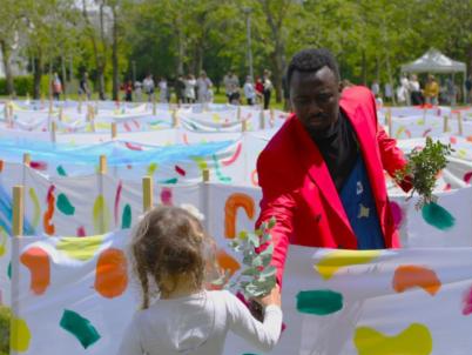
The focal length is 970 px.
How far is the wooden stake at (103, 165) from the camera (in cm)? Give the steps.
Endpoints: (102, 154), (102, 174)
Real size ≈ 15.7 cm
Size in the image = 174 − 154 = 20 px
Depth = focal length × real size ÷ size in the image = 970 × 15.7 ÷ 20 = 761.5 cm
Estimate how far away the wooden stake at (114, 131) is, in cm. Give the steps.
Endpoints: (113, 121), (113, 139)
Real size ≈ 19.7 cm
Size in the image = 139 − 121 = 18 px
Depth = focal length × real size ÷ size in the image = 970 × 19.7 ÷ 18 = 1061.6 cm
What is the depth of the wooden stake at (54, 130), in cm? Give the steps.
Endpoints: (54, 120), (53, 143)
Real size ≈ 25.8 cm
Size in the image = √((54 − 53)² + (143 − 120)²) = 23 px
Depth = focal length × real size ÷ size in the image = 970 × 25.8 ÷ 23 = 1088.1 cm
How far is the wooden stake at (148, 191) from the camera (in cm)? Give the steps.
Endpoints: (146, 176), (147, 210)
Real size ≈ 18.1 cm
Size in the image = √((147 − 146)² + (210 − 176)²) = 34 px
Depth = focal length × real size ÷ size in the image = 970 × 18.1 ÷ 34 = 516.4 cm
